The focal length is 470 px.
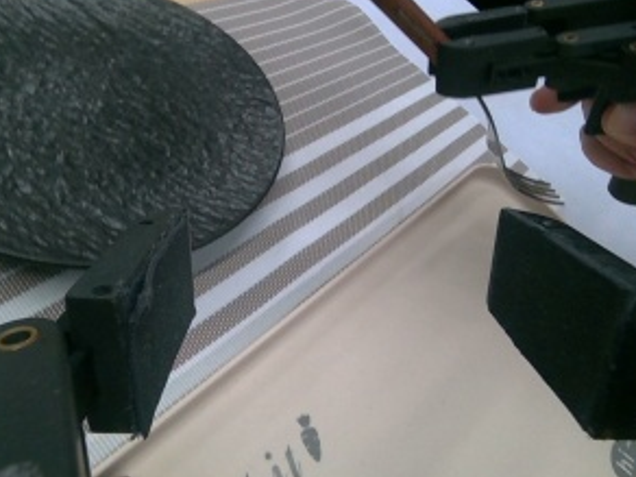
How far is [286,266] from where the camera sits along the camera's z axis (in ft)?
0.852

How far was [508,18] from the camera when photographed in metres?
0.199

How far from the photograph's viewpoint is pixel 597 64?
0.178 metres

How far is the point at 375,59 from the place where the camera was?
40.0 cm

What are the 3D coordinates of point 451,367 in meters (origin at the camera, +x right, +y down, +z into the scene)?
(0.073, 0.070, 0.263)

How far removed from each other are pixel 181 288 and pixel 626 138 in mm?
198

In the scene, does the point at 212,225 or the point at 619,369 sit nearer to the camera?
the point at 619,369

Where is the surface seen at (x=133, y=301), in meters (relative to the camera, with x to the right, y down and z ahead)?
(-0.029, 0.010, 0.072)

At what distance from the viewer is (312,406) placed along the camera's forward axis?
0.725 feet

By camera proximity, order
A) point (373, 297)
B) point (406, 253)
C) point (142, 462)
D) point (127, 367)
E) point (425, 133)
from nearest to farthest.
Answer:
point (127, 367) → point (142, 462) → point (373, 297) → point (406, 253) → point (425, 133)

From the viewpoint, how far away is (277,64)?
350mm

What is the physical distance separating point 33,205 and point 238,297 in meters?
0.105

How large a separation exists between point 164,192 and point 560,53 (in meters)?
0.187

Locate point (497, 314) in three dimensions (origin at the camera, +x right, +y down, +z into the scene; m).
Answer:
(0.037, 0.016, 0.101)

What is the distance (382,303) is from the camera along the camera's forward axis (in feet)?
0.875

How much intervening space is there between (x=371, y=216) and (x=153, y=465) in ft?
0.614

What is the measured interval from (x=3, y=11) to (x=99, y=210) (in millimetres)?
142

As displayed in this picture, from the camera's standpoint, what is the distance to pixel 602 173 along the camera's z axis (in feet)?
1.424

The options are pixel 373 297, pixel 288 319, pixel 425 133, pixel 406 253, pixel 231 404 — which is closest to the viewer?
pixel 231 404

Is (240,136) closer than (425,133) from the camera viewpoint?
Yes

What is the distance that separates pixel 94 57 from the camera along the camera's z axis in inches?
10.72

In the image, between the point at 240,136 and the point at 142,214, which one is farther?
the point at 240,136

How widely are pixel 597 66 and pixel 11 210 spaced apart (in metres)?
0.246
